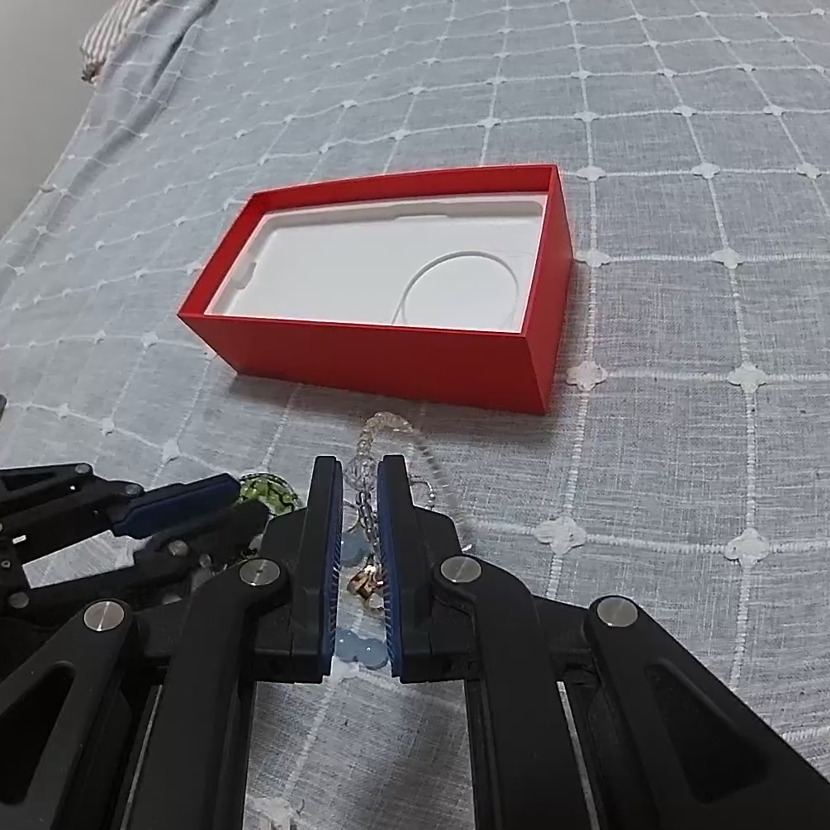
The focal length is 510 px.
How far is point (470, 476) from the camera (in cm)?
20.3
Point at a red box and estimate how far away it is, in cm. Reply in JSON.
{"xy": [480, 367], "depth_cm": 19.2}
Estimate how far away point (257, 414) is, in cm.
27.4
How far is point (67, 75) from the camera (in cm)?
149.0
